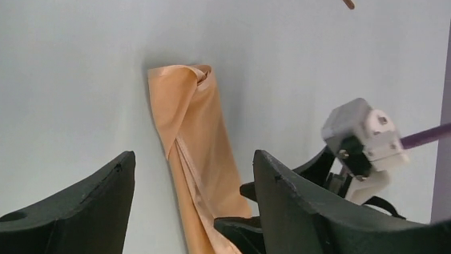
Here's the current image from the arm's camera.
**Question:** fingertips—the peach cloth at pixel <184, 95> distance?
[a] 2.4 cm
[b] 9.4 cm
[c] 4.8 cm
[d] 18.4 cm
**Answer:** d

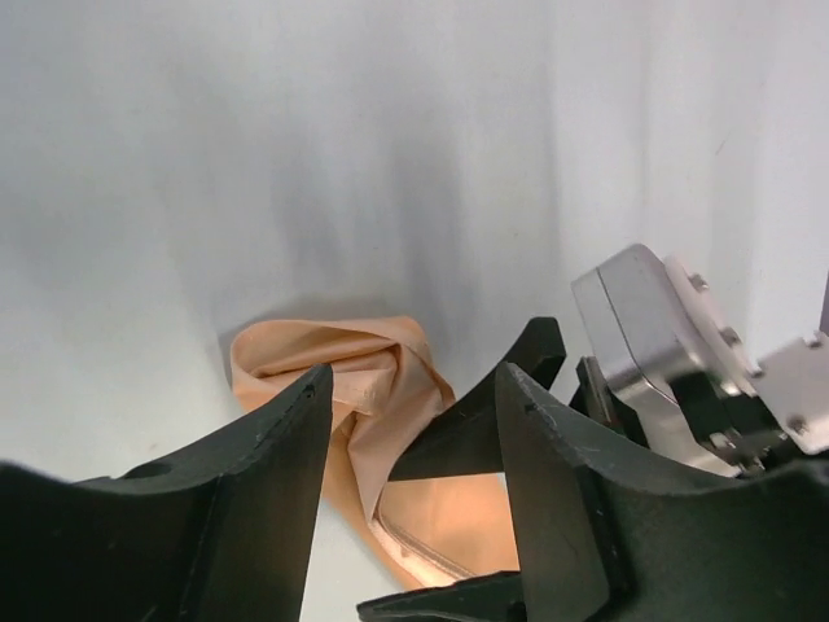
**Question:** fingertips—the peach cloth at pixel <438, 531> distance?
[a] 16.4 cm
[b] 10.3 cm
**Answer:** a

